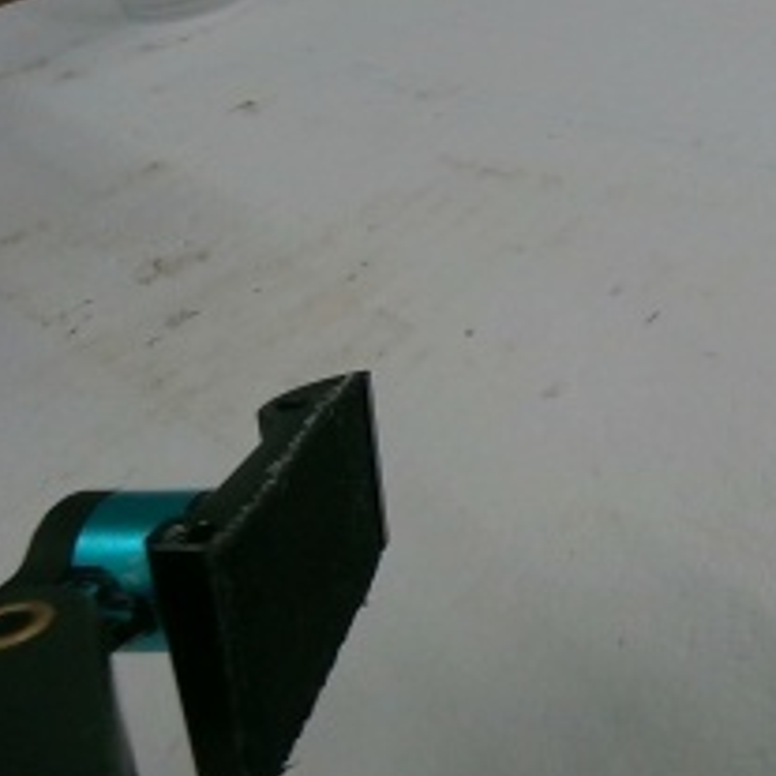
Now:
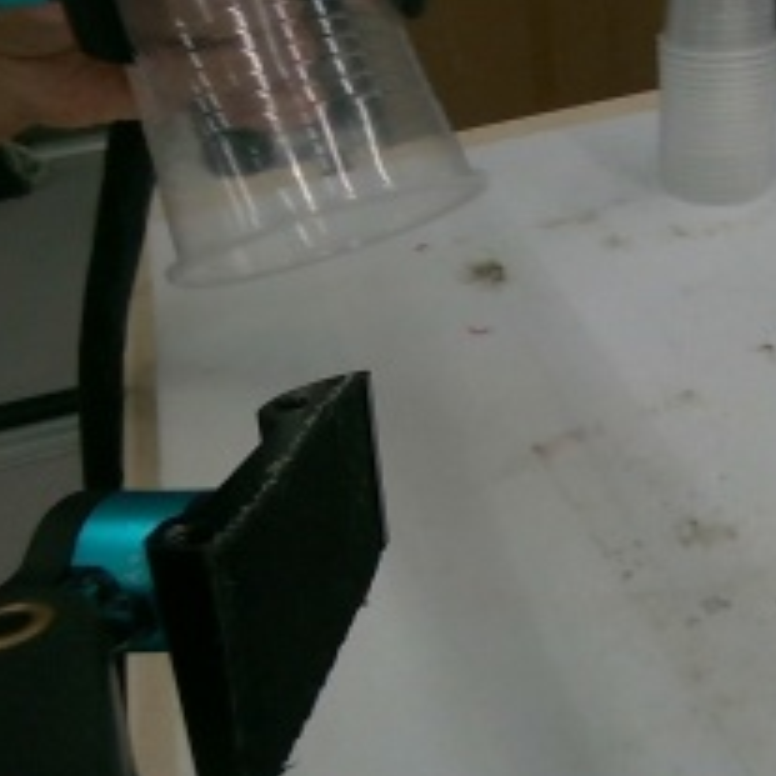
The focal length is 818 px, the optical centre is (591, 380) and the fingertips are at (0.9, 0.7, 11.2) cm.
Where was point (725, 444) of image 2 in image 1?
[197, 191]
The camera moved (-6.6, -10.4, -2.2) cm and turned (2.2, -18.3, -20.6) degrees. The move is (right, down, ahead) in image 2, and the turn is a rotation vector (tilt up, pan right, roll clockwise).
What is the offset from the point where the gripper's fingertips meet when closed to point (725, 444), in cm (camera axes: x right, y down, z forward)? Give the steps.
In image 1: (197, 191)
Lens distortion: small
Without the rotation = (197, 191) rotated by (-2.2, 18.3, 20.6) degrees = (557, 166)
Shift in y = 166 − 444 = -278 px
Pixels from centre = 166 − 380 = -214 px
Depth = (focal length × move down − pixels from centre × move ahead) / shift = (818 × (-10.4) − (-214) × (-2.2)) / (-278) = (-8507.2 − 470.8) / (-278) = -8978 / (-278) = 32.3 cm
Right of the camera = (x − centre x) × depth / focal length = (725 − 591) × 32.3 / 818 = 5.3 cm
Down from the camera = (y − centre y) × depth / focal length = (444 − 380) × 32.3 / 818 = 2.5 cm
Offset = (right, down, depth) − fingertips = (5.3, 2.5, 32.3) − (0.9, 0.7, 11.2) = (4.4, 1.8, 21.1) cm
Between the fingers? no
